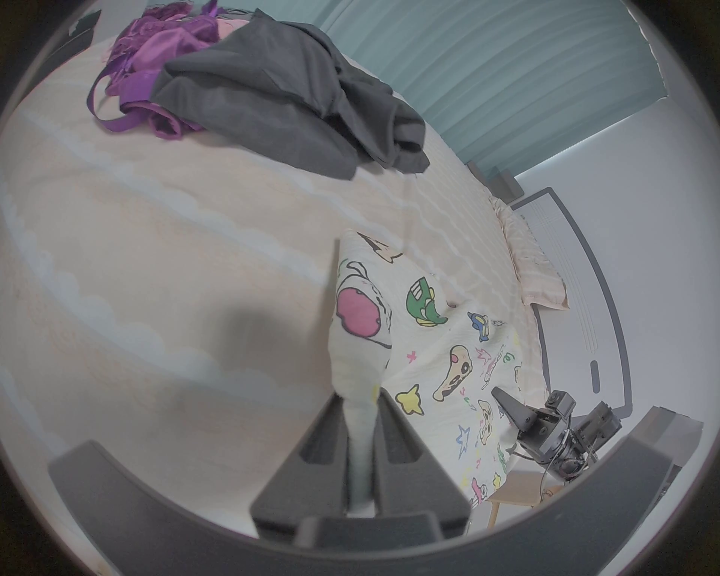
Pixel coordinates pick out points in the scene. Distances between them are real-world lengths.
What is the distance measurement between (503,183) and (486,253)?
1390mm

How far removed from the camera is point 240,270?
0.323ft

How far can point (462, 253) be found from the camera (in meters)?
0.316

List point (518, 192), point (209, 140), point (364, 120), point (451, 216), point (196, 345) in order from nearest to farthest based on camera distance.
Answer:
point (196, 345) → point (209, 140) → point (364, 120) → point (451, 216) → point (518, 192)

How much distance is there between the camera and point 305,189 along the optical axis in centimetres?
15.0

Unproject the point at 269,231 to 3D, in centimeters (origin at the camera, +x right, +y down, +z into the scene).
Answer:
(-5.9, -3.7, 11.7)

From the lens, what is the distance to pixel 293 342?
104 mm

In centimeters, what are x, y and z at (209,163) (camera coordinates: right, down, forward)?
(-10.6, -8.9, 10.2)

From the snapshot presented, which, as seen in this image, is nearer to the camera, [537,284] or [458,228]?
[458,228]

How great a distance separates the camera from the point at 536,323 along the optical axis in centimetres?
82.2

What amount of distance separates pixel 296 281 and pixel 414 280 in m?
0.088

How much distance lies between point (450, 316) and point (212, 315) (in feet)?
0.593

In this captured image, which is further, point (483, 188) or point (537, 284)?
point (483, 188)

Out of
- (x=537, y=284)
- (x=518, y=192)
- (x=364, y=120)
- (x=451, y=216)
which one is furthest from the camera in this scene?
(x=518, y=192)

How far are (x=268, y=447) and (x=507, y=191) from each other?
6.164 ft

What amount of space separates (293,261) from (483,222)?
697mm

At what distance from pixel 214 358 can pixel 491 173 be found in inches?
80.62

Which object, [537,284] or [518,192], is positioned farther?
[518,192]

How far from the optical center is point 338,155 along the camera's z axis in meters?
0.169

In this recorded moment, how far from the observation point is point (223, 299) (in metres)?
0.089

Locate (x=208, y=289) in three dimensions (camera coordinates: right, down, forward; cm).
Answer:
(-7.8, 0.0, 8.5)

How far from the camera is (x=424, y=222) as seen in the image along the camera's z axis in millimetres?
258

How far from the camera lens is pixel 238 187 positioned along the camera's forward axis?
112 mm
